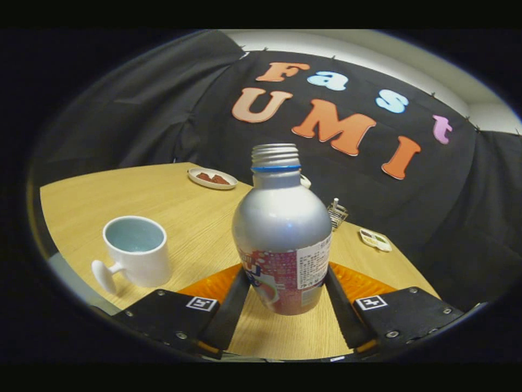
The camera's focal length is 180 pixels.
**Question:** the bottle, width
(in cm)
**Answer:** ~6.4 cm

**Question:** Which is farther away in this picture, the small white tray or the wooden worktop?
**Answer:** the small white tray

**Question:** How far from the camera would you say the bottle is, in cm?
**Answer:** ~9.5 cm

